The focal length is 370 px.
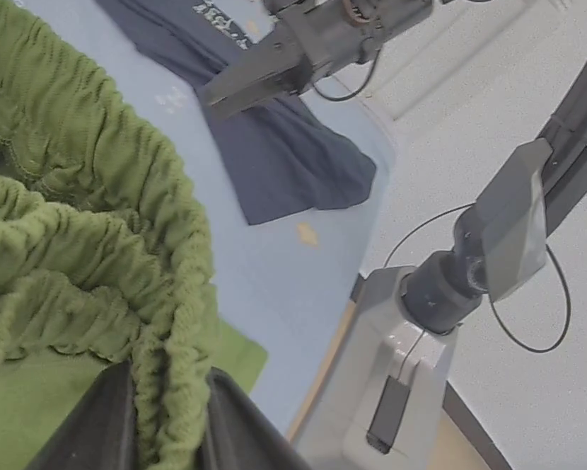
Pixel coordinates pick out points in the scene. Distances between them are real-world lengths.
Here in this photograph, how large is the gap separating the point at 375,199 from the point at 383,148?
160mm

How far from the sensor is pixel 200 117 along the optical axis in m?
0.433

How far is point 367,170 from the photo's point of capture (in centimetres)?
58.0

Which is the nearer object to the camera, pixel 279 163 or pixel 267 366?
pixel 267 366

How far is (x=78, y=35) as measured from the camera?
35.4cm

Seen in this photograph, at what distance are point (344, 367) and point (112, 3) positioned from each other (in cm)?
56.7

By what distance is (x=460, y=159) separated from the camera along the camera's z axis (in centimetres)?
78.1

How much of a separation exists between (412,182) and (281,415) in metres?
0.592

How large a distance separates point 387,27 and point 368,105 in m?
0.521

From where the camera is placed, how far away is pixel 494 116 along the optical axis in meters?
0.710

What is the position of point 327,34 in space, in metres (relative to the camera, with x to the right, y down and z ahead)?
(0.033, -0.147, 0.258)

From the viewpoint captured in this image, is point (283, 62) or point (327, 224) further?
point (327, 224)

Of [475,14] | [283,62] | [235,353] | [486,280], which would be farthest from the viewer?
[475,14]

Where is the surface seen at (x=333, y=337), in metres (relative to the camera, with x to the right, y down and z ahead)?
(0.049, 0.118, 0.437)

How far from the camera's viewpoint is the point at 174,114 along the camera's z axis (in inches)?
15.98

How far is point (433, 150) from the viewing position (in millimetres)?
790

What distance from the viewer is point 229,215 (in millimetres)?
401

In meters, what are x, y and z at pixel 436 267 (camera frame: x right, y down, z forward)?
(0.169, 0.039, 0.445)

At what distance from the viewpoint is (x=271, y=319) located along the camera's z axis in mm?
384

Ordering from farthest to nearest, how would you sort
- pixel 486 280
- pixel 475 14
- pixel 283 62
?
pixel 475 14 > pixel 486 280 > pixel 283 62

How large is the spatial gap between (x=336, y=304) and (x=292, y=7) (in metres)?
0.332

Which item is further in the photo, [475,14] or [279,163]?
[475,14]

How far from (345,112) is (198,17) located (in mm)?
325
